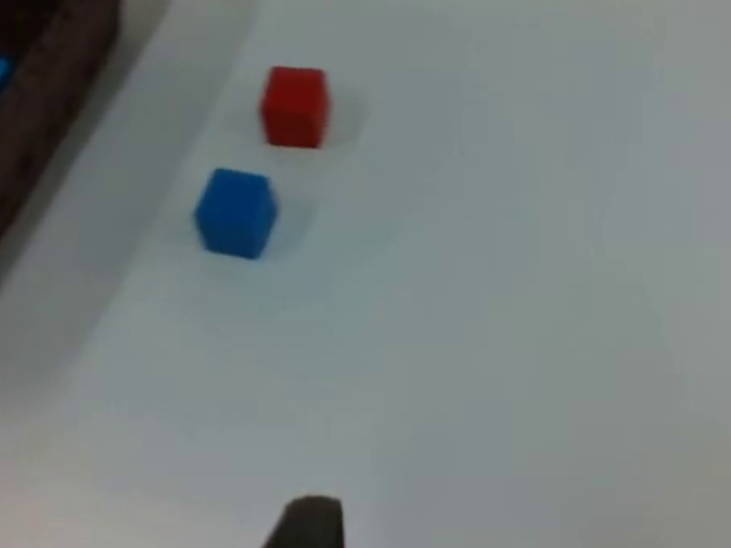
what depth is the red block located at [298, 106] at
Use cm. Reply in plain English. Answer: The distance from the camera to the red block located at [298, 106] is 49.8 cm.
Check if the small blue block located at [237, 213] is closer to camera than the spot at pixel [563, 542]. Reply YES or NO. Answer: NO
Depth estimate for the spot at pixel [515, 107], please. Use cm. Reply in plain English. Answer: The distance from the camera to the spot at pixel [515, 107] is 51.8 cm.
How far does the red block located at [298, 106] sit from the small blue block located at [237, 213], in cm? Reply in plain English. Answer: The red block located at [298, 106] lies at a distance from the small blue block located at [237, 213] of about 7.1 cm.
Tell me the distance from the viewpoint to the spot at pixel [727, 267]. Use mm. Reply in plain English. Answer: The spot at pixel [727, 267] appears at a camera distance of 450 mm.
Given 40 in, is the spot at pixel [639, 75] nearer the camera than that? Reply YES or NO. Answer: YES
